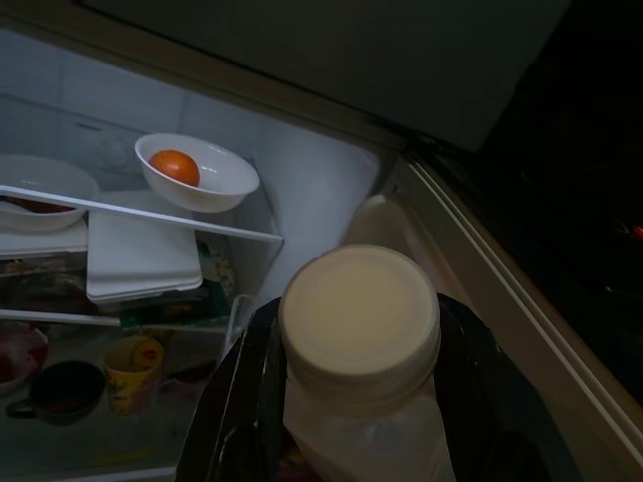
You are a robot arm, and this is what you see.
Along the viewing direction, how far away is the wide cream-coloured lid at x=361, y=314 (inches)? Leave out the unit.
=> 3.4
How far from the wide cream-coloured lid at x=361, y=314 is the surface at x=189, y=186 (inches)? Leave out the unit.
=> 16.6
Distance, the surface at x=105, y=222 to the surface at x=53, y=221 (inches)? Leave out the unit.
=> 2.5
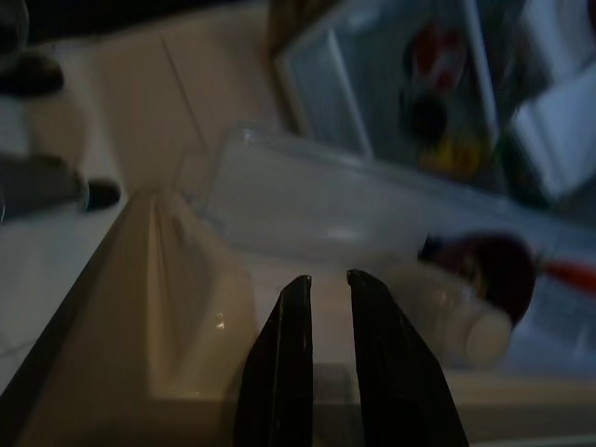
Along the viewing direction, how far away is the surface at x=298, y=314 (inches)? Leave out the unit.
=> 3.3
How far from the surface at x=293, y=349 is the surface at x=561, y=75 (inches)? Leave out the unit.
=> 25.8
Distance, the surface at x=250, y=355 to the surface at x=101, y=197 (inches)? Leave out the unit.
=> 34.3
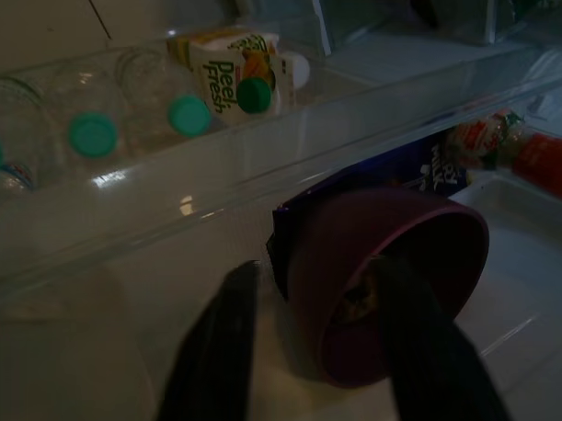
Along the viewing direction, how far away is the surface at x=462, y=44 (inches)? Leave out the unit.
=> 20.8
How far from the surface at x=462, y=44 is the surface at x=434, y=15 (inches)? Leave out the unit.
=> 3.4
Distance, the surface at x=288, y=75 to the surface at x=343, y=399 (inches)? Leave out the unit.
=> 9.2
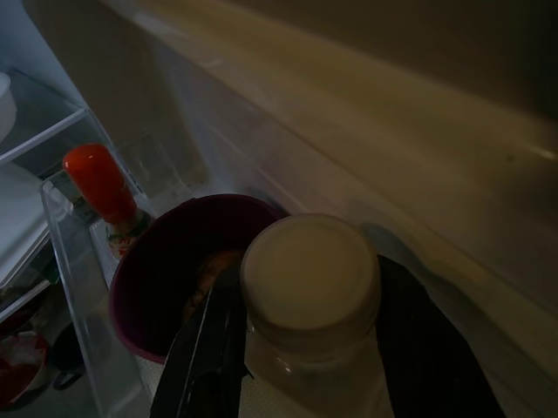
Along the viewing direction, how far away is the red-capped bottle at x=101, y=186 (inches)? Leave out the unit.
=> 9.4
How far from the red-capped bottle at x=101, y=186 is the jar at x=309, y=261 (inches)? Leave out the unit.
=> 7.8
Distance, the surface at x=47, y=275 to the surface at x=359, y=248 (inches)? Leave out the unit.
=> 21.9
